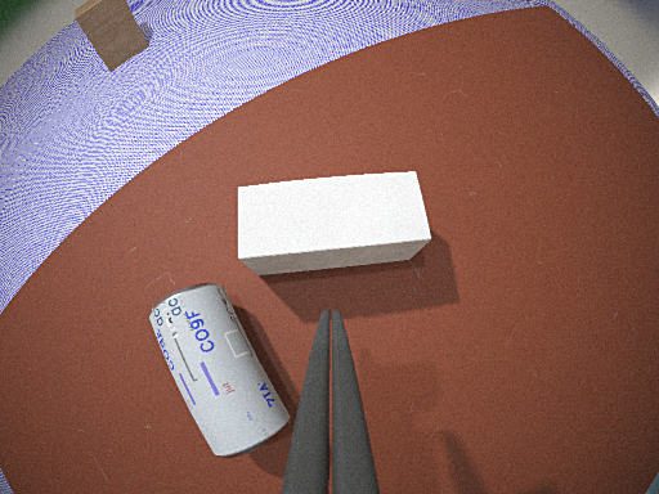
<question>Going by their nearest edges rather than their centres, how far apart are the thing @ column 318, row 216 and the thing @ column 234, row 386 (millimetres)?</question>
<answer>26</answer>
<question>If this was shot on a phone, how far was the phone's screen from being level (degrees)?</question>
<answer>16</answer>
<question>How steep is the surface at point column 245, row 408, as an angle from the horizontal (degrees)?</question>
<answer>31</answer>
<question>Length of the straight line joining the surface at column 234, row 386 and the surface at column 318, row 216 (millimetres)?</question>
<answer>128</answer>
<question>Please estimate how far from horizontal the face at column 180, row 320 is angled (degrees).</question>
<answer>6</answer>
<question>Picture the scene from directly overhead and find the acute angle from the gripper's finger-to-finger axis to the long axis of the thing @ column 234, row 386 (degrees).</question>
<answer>61</answer>
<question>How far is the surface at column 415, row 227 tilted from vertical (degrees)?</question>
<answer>90</answer>
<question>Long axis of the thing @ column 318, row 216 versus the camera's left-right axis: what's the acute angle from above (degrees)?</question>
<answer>6</answer>
